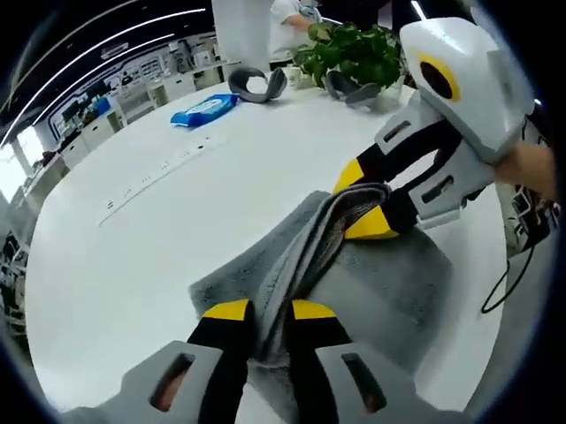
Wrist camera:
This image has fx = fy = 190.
[INFO] camera distance the spot at pixel <268, 121> minus the spot at pixel <413, 279>: 0.242 meters
[INFO] estimated 3D distance, the spot at pixel <428, 204> to the spot at pixel <358, 193>: 0.059 meters
[INFO] viewer distance to the spot at pixel <428, 204>: 0.088 meters
[INFO] the spot at pixel <358, 193>-the spot at pixel <314, 121> closer to camera: the spot at pixel <358, 193>
[INFO] the spot at pixel <185, 325> distance to camera: 0.129 meters
